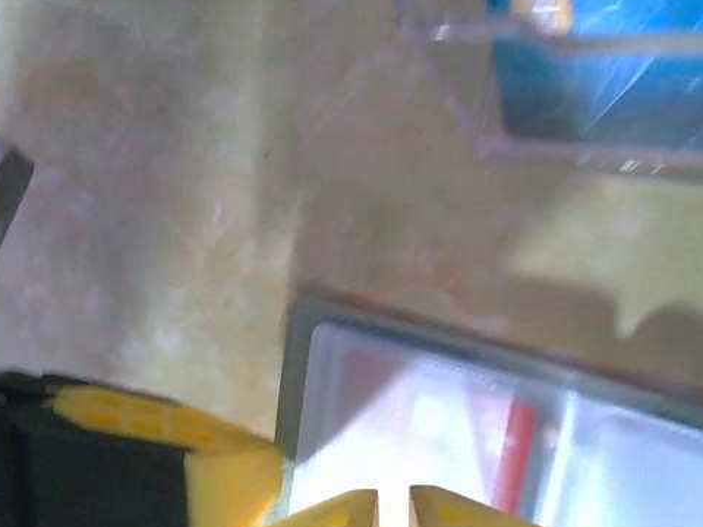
Operator: Between the red strip near [513, 445] and the spot at [579, 312], what's the distance?
Robot: 3.5cm
Operator: which one is more distant the red strip near [513, 445] or the spot at [142, 270]
Robot: the spot at [142, 270]
Operator: Camera-to-spot at [674, 350] range?
Robot: 11.7cm
Operator: Hey, which is nearer the camera, the spot at [670, 27] or the spot at [457, 289]?
Robot: the spot at [670, 27]
Operator: What's the depth of the spot at [662, 425] in this frame?
Robot: 11.4cm
Operator: Depth estimate for the spot at [643, 158], please.
Robot: 12.0cm
Operator: Please tell me the depth of the spot at [579, 312] as seen from the camera.
Robot: 12.9cm
Operator: How far is the spot at [142, 270] to the spot at [662, 425]?
Robot: 18.4cm
